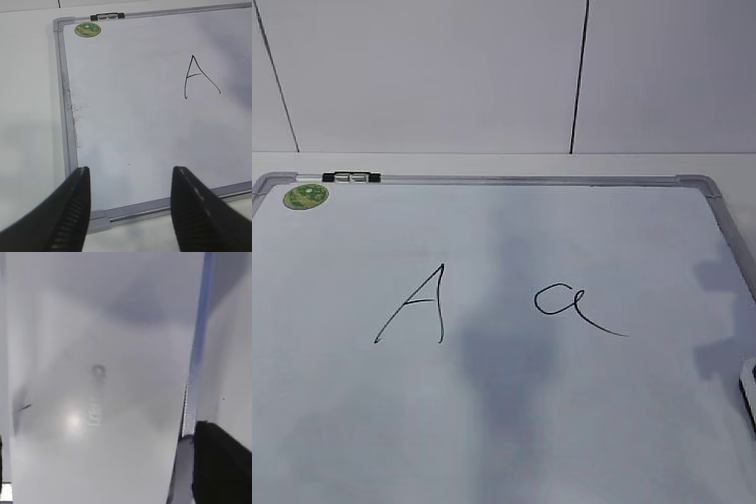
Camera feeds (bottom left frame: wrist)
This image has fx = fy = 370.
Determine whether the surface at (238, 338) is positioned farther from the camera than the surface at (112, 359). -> Yes
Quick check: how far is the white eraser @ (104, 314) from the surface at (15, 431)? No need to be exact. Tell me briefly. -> 56 millimeters or so.
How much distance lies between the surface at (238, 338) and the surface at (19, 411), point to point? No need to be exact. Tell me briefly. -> Around 102 millimeters.
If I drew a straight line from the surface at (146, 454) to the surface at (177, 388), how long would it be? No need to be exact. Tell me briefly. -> roughly 29 millimeters
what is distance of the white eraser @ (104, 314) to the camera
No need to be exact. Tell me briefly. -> Somewhere near 127 millimeters.
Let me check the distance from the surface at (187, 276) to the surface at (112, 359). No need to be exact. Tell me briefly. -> About 38 millimeters.
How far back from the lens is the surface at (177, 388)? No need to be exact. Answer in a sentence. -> The depth is 137 millimeters.
